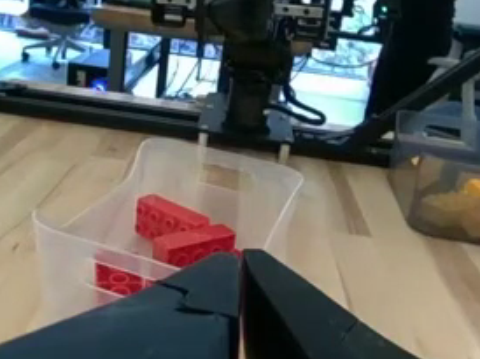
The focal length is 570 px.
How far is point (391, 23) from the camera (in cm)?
207.4
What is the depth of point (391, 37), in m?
2.09
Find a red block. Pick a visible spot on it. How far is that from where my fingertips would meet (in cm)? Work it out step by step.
Where the fingertips would meet: at (239, 276), depth ~ 11.0 cm
Red block: at (163, 218), depth ~ 46.9 cm
Forward = object depth - fingertip depth = 46.9 - 11.0 = 35.9 cm
Right of the fingertips ~ -2.9 cm
Down from the fingertips ~ 1.5 cm
Straight-line distance = sqrt(forward**2 + right**2 + down**2) = sqrt(35.9**2 + (-2.9)**2 + 1.5**2) = 36.0 cm
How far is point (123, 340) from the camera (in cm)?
6.1
